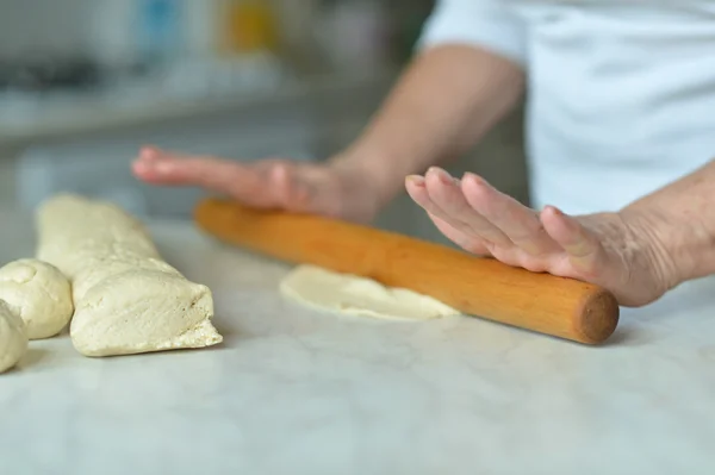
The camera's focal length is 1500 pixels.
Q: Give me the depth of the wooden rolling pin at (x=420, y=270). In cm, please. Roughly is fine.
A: 112 cm
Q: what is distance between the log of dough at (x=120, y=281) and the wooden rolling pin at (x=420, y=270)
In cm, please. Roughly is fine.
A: 24 cm
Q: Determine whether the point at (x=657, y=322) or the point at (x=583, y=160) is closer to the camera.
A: The point at (x=657, y=322)
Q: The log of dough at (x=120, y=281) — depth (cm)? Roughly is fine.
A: 100 cm
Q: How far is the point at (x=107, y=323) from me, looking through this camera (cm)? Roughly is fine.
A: 99 cm
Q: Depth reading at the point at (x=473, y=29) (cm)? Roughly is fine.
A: 149 cm
